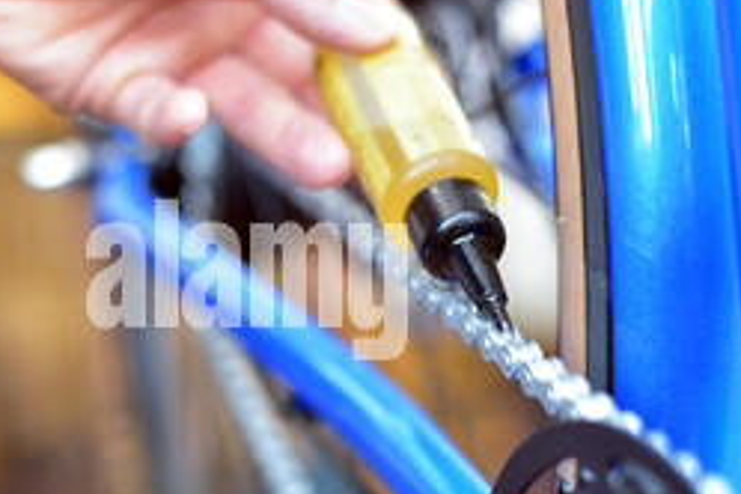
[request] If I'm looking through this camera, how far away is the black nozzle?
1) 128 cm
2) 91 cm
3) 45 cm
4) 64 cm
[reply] 3)
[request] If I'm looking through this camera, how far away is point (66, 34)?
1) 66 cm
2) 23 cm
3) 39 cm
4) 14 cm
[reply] 1)
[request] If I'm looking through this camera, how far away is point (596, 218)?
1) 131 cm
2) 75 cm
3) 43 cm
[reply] 3)
